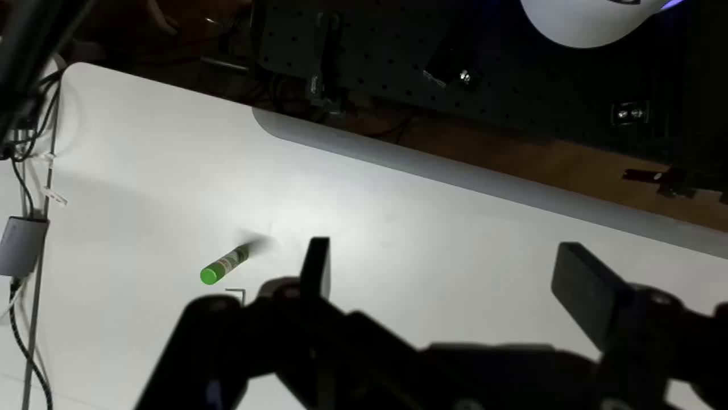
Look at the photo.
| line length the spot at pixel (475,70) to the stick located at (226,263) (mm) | 440 |
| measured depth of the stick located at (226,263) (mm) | 594 |
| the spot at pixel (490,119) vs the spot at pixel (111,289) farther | spot at pixel (111,289) |
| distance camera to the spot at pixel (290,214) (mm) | 647 |
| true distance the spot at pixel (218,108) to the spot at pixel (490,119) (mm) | 402 |
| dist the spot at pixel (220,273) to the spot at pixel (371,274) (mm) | 220 |
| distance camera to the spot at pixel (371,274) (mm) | 646 |
